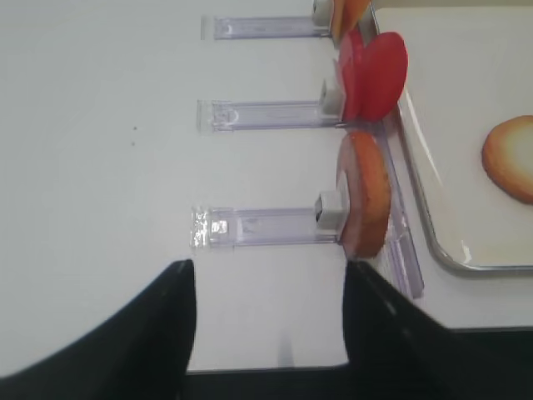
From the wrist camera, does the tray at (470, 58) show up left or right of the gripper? I'd say right.
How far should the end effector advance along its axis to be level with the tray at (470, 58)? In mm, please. About 377 millimetres, forward only.
